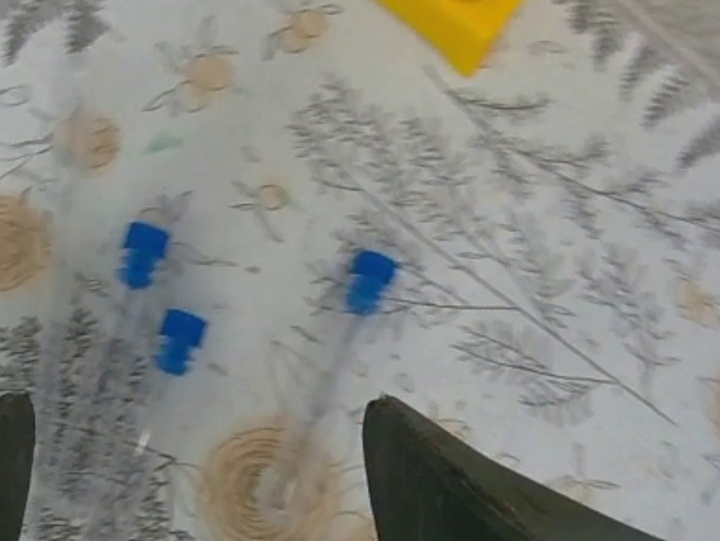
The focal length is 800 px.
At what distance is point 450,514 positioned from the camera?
0.099 metres

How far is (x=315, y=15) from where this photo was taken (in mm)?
262

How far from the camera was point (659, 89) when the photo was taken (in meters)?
0.299

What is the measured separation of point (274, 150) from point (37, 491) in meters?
0.123

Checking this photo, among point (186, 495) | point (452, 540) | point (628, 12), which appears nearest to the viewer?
point (452, 540)

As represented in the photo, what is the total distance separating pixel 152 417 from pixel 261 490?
3.8 centimetres

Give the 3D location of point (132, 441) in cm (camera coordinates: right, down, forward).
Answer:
(-6.5, 4.9, 21.9)

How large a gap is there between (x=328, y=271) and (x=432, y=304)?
0.034m

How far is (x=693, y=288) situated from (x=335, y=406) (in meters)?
0.129

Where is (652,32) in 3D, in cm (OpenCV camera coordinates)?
(9.7, -8.1, 30.2)

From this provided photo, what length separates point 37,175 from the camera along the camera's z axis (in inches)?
8.81

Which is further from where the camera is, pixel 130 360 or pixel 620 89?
pixel 620 89

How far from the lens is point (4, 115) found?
0.733 feet

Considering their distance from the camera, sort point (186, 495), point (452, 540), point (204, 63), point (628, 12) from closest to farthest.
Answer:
point (452, 540) → point (186, 495) → point (204, 63) → point (628, 12)

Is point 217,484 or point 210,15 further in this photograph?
point 210,15

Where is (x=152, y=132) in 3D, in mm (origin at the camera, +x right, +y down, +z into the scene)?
(-63, -42, 238)

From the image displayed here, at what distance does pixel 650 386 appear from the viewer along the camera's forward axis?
277mm

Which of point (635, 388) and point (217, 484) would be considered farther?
point (635, 388)

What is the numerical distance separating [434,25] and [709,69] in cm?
10.4

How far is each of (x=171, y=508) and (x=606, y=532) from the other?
158 mm

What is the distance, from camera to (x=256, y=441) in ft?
0.758

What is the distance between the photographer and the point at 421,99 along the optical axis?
0.269 meters

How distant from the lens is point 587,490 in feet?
0.862
